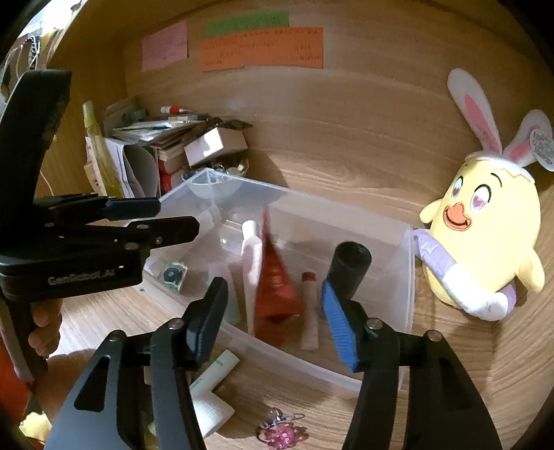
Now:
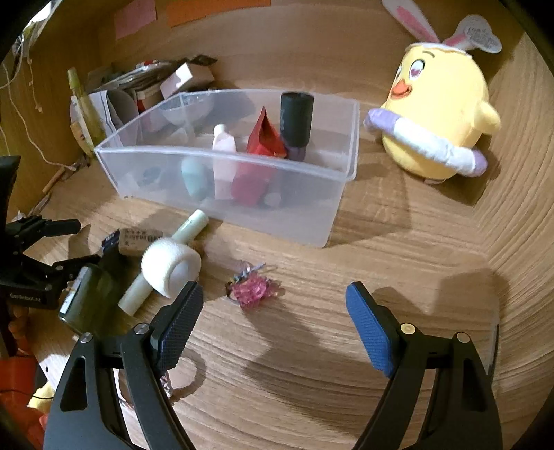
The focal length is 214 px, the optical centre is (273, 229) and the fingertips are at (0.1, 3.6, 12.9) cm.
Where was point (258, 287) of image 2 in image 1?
[286, 434]
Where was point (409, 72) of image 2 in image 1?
[470, 199]
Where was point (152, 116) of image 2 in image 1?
[178, 192]
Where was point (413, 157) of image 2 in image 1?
[451, 298]
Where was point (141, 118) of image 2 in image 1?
[166, 198]
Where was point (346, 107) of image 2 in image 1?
[397, 230]
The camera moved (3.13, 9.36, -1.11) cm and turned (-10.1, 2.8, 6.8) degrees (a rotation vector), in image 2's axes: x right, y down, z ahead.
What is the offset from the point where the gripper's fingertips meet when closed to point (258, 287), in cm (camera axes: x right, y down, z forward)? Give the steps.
In image 1: (286, 434)
Lens distortion: too large to triangulate
Estimated depth ≈ 14.4 cm
Right of the camera = (x − centre x) × depth ÷ focal length = (258 − 273) × 14.4 ÷ 214 = -1.0 cm
Down from the camera = (y − centre y) × depth ÷ focal length = (287 − 229) × 14.4 ÷ 214 = 3.9 cm
From the fingertips = (right, down, depth) − fingertips = (-1.0, 3.9, 14.4) − (0.1, 3.6, 12.9) = (-1.1, 0.3, 1.5) cm
Is that point where the fingertips would close? maybe
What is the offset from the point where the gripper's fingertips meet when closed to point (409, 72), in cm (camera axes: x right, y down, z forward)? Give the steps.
In image 1: (470, 199)
Lens distortion: too large to triangulate
Estimated depth ≈ 14.9 cm
Right of the camera ≈ 14.8 cm
Down from the camera ≈ -17.1 cm
From the fingertips = (right, down, depth) − fingertips = (14.8, -17.1, 14.9) − (0.1, 3.6, 12.9) = (14.7, -20.7, 2.0) cm
Is that point where the fingertips would close? no
